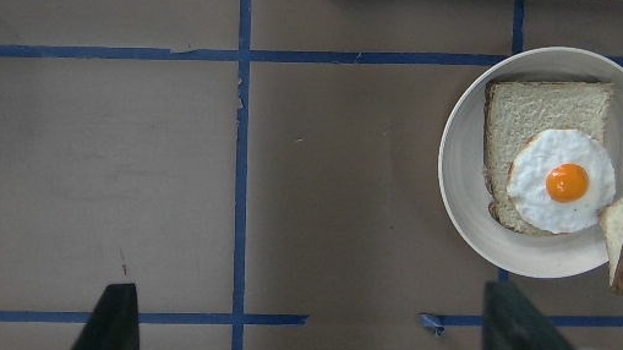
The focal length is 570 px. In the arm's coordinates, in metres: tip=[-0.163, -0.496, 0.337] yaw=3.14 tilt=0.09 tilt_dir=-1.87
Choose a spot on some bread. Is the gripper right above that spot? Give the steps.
Bread: pixel (520, 109)
Where the gripper would land: (269, 147)
Offset right in the image ~ 0.213 m
Offset up in the image ~ 0.031 m
Image right, in the arm's axes = (cos(yaw), sin(yaw)) = (cos(3.14), sin(3.14)) = (-1.000, 0.002)
Image up, in the arm's axes = (-sin(yaw), cos(yaw)) = (-0.002, -1.000)
Move = offset right * image right + offset up * image up = 0.213 * (-1.000, 0.002) + 0.031 * (-0.002, -1.000) = (-0.213, -0.031) m
New position = tip + move = (-0.163, -0.496) + (-0.213, -0.031) = (-0.376, -0.527) m
Length of the move = sqrt((-0.213)**2 + (-0.031)**2) = 0.215 m
Lined up (within 0.02 m)? 0.215 >= 0.02, so no
